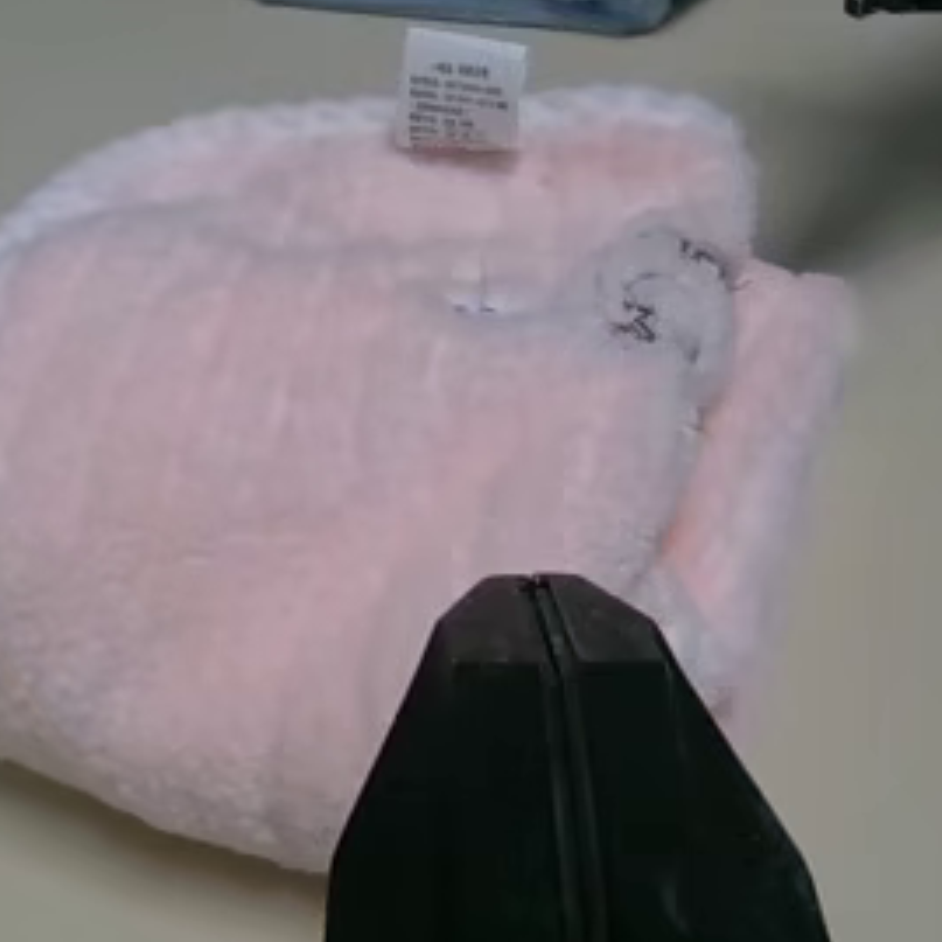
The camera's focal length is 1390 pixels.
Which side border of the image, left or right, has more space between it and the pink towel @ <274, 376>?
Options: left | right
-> right
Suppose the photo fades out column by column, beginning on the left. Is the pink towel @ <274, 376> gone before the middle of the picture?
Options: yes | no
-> yes
